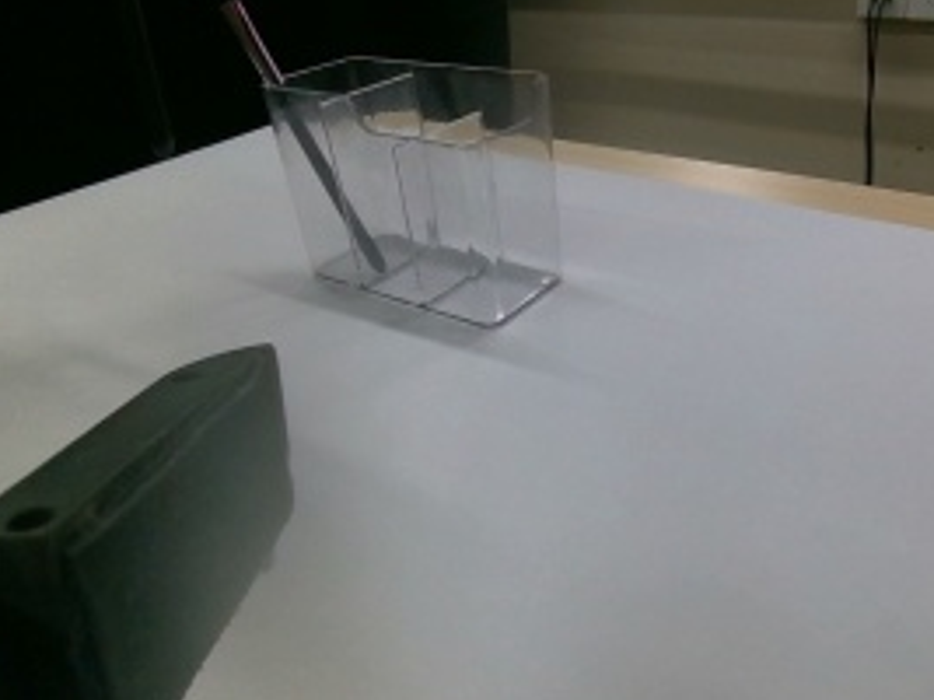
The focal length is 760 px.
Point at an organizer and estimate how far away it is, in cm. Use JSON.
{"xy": [446, 180], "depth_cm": 31.2}
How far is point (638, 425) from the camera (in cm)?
27.8
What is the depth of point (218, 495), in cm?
7.3
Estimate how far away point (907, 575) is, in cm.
21.2
